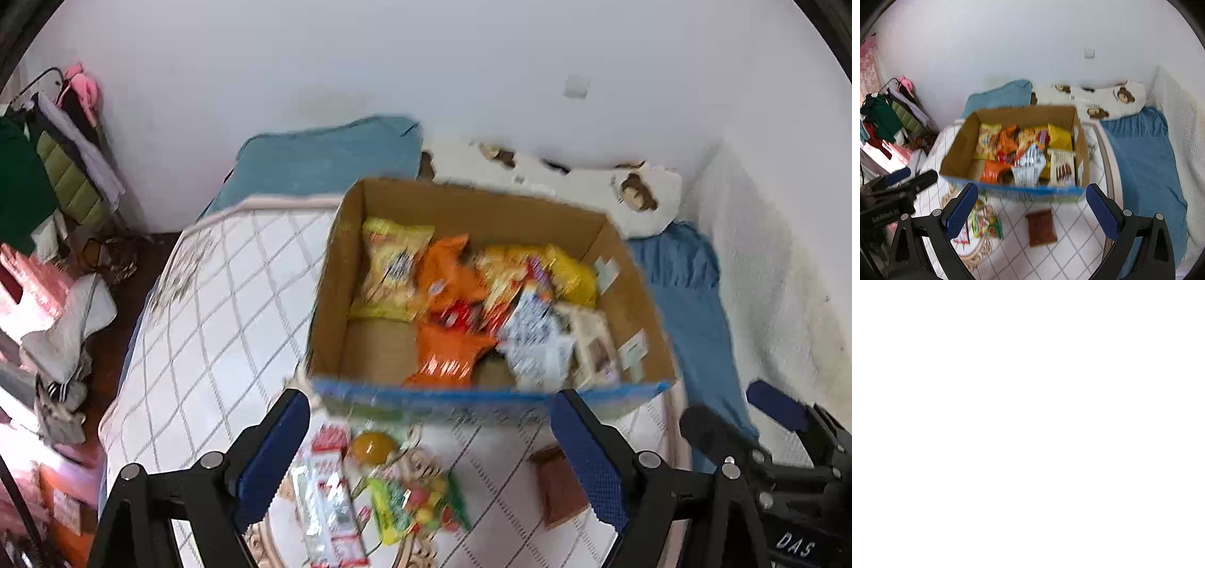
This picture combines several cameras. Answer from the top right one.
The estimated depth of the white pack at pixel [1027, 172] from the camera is 11.6 inches.
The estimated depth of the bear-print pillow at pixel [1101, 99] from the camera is 34.1 inches.
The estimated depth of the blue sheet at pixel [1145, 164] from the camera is 22.9 inches.
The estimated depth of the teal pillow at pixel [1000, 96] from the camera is 43.4 inches.
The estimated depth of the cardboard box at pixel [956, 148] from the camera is 12.9 inches.
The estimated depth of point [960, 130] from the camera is 13.7 inches.
